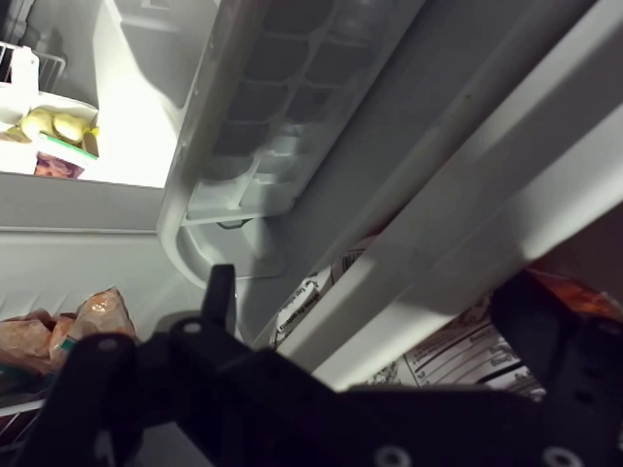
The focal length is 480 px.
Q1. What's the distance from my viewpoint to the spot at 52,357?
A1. About 55.1 cm.

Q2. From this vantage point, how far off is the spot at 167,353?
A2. About 11.0 cm.

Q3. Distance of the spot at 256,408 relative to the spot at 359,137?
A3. About 36.8 cm.

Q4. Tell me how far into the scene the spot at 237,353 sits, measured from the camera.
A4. About 10.1 cm.

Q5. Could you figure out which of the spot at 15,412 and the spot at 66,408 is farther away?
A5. The spot at 15,412.

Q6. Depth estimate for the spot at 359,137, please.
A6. About 43.0 cm.

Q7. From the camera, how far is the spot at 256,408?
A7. About 8.6 cm.

